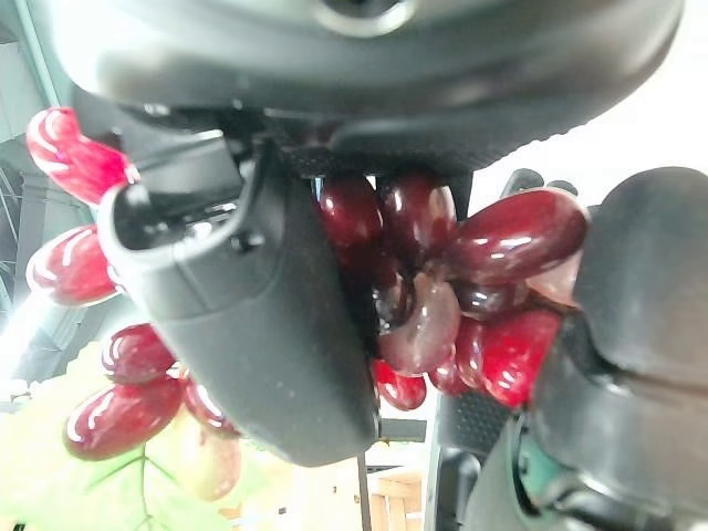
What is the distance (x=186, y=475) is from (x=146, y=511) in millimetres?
29

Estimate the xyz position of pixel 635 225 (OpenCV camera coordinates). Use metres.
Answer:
(0.040, -0.007, 0.048)

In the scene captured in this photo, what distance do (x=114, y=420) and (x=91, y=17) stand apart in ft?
0.337

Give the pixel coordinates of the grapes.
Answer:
[419, 288]

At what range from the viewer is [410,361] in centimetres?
7.6

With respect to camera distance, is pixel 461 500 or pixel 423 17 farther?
pixel 461 500

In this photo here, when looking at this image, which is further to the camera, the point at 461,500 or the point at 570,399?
the point at 461,500

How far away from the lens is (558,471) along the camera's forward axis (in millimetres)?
68

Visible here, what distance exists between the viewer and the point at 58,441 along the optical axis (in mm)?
92

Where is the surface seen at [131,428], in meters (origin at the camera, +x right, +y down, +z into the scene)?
(-0.068, 0.046, 0.100)

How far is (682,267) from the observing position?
44 mm

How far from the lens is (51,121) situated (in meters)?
0.077

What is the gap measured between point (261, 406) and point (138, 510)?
0.302ft

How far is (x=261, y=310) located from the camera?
55 mm

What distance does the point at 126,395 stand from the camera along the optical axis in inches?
3.91

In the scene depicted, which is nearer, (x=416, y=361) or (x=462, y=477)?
(x=416, y=361)

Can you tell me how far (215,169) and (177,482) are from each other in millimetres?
118

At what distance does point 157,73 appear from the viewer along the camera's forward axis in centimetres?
4.1
